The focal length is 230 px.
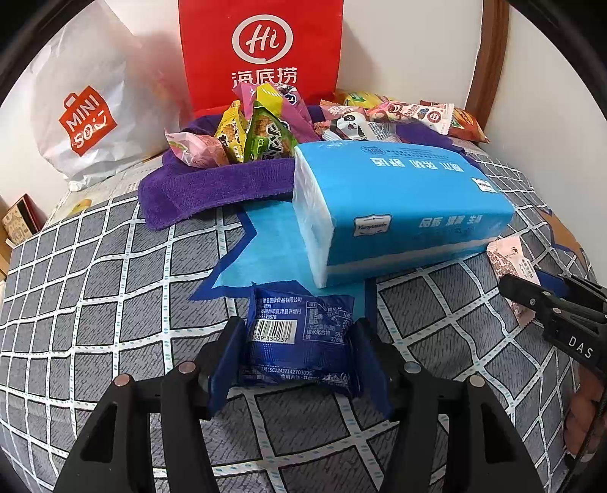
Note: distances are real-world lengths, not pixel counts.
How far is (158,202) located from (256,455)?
18.2 cm

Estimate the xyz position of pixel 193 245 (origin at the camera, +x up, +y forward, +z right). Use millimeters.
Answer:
(13, 157, -77)

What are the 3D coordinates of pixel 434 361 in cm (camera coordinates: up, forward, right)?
(-5.5, 10.6, 7.5)

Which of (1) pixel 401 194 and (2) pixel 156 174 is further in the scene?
(2) pixel 156 174

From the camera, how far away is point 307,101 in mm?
296

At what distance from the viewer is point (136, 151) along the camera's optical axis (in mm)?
257

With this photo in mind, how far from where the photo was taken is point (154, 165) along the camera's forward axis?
254 mm

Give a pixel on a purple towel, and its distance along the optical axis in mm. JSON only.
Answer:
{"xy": [213, 186], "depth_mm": 153}

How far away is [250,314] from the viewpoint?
11.1cm

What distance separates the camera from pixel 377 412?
9.1 centimetres

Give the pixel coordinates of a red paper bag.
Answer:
(262,53)

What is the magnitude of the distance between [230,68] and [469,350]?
16.02 inches

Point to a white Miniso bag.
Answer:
[87, 110]

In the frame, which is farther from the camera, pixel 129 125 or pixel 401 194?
pixel 129 125

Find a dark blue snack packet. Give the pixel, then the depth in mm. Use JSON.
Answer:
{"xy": [300, 338], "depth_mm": 100}

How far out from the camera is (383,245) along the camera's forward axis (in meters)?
0.11

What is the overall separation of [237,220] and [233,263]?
42mm

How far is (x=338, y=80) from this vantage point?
1.177 feet

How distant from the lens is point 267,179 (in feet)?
0.54

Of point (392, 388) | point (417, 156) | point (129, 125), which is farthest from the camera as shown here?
point (129, 125)

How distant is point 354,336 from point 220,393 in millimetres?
63

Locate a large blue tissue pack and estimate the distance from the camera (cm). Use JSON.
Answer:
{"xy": [402, 212], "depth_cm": 10.1}
